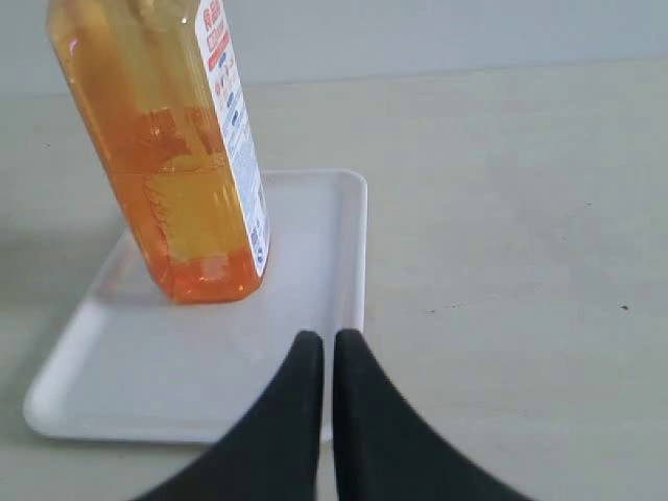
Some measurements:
Input: Is point x=70, y=241 more remote from the camera than the white tray at x=158, y=365?
A) No
B) Yes
Output: B
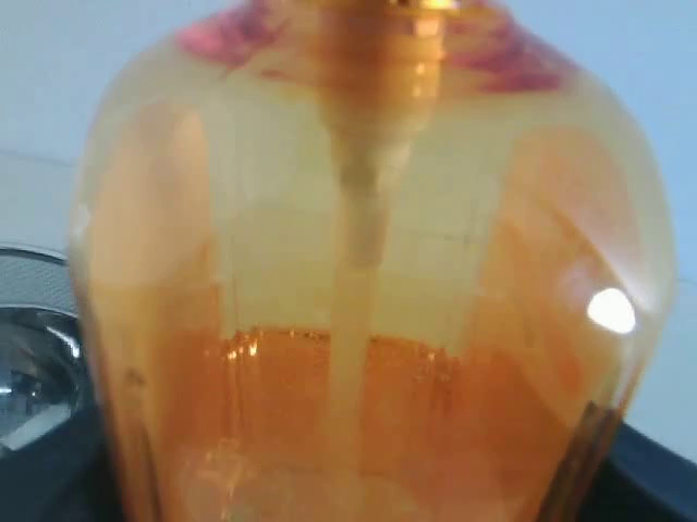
Input: Is point x=693, y=51 more remote from the camera than point x=37, y=26?
A) Yes
B) No
Output: B
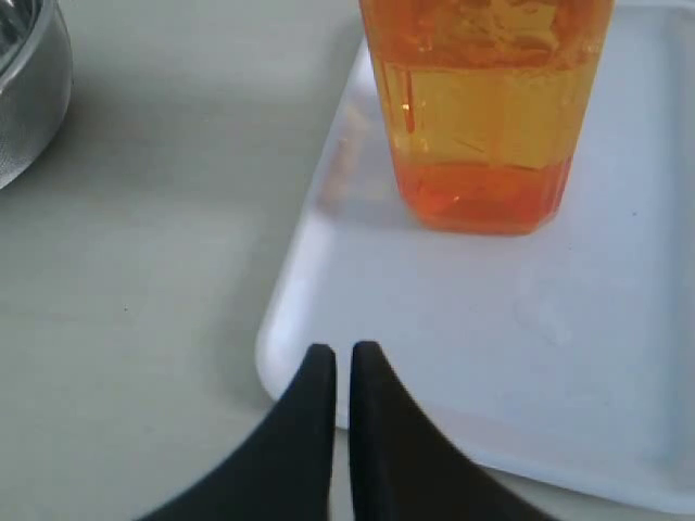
Input: Is point x=532, y=410 more remote from the camera than point x=378, y=221?
A) Yes
B) No
Output: B
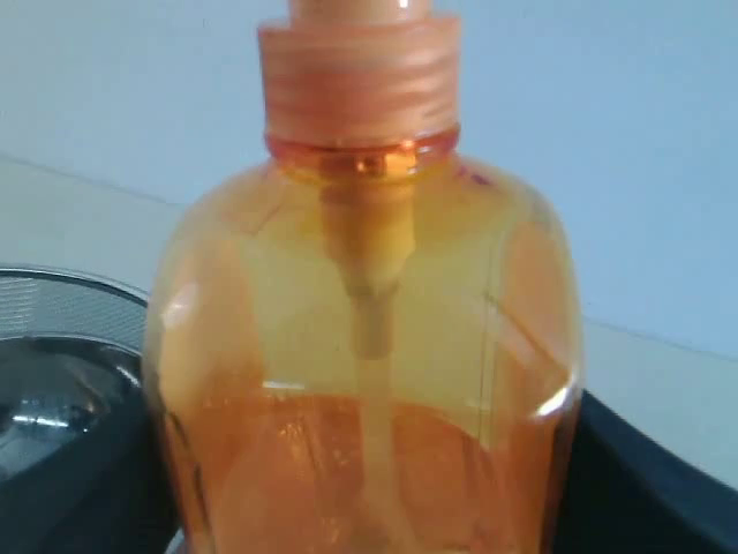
Input: Is point x=80, y=142 more remote from the camera than point x=685, y=42?
A) No
B) Yes
Output: B
